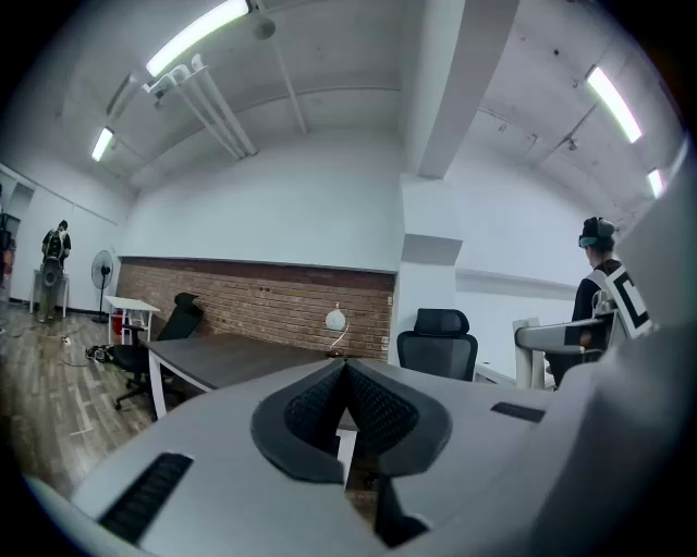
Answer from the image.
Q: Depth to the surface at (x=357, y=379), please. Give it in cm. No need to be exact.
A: Close to 10 cm.
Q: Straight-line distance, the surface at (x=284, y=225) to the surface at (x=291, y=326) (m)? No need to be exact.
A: I'd say 0.86 m.
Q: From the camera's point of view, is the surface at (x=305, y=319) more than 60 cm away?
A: Yes
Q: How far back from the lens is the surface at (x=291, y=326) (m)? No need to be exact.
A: I'd estimate 1.30 m.
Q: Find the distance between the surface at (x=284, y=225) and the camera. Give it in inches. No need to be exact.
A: The surface at (x=284, y=225) sits about 52 in away.
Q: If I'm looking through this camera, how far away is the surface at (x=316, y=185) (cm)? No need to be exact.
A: I'd say 135 cm.
